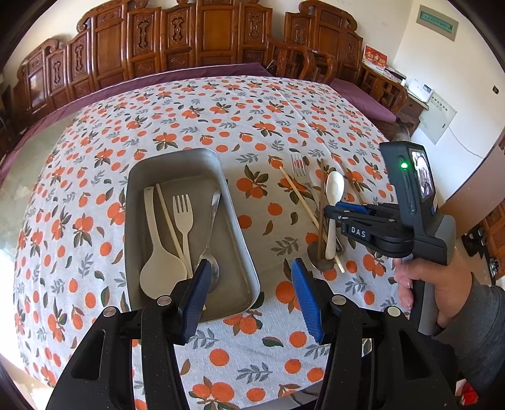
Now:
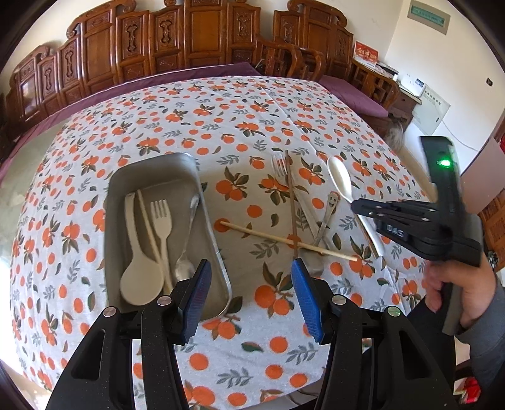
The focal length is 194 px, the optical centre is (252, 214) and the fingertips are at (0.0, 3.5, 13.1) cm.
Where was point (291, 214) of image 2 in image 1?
[310, 213]
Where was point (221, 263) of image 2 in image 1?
[246, 259]
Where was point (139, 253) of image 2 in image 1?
[159, 247]
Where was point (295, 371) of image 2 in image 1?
[312, 366]
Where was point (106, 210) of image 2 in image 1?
[123, 203]
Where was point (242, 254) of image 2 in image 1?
[264, 251]
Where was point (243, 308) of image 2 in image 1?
[265, 304]
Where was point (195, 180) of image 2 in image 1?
[217, 176]
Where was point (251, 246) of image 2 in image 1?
[272, 243]
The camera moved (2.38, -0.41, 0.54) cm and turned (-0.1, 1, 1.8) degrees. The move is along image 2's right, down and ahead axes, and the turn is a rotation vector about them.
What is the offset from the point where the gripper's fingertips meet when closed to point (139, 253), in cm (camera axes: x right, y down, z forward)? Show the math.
Match in image 1: (159, 247)
Lens distortion: too large to triangulate
Estimated depth ≈ 20.1 cm
Right of the camera ≈ -13.5 cm
Down from the camera ≈ 4.6 cm
Offset = (right, down, depth) − fingertips = (-13.5, 4.6, 20.1) − (0.0, 3.5, 13.1) = (-13.5, 1.1, 7.0) cm
Is that point where the fingertips would close? no
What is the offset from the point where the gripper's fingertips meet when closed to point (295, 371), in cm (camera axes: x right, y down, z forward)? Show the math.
Match in image 1: (312, 366)
Lens distortion: too large to triangulate
Estimated depth ≈ 16.1 cm
Right of the camera ≈ 4.9 cm
Down from the camera ≈ 17.6 cm
Offset = (right, down, depth) − fingertips = (4.9, 17.6, 16.1) − (0.0, 3.5, 13.1) = (4.9, 14.1, 3.0) cm
Is that point where the fingertips would close? no
